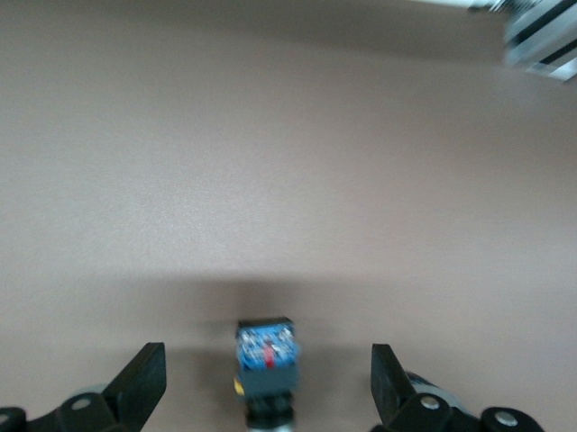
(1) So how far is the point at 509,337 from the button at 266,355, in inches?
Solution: 7.5 inches
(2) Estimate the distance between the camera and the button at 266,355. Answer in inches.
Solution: 8.2 inches
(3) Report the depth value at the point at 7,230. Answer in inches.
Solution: 8.1 inches
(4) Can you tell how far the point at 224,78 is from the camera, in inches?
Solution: 9.3 inches
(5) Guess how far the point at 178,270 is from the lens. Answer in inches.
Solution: 8.8 inches
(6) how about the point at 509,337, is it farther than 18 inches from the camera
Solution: no
